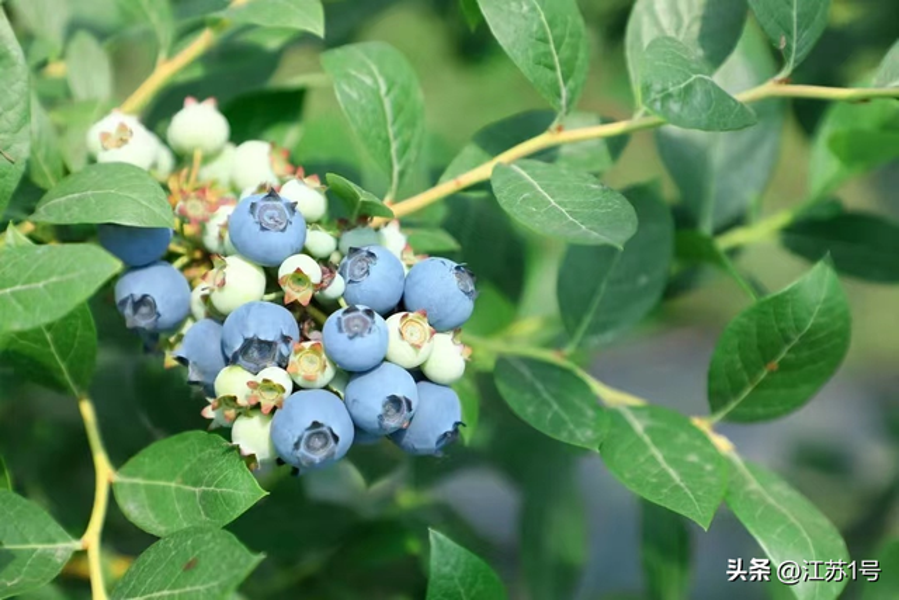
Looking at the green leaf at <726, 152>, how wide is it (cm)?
3.0 centimetres
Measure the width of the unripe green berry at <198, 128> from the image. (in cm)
1.1 centimetres
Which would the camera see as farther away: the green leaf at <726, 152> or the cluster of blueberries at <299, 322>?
the green leaf
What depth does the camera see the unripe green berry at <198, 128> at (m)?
0.346 metres
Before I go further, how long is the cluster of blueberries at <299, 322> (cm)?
7.2 centimetres
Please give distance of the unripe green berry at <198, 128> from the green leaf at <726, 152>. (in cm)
15.1 centimetres
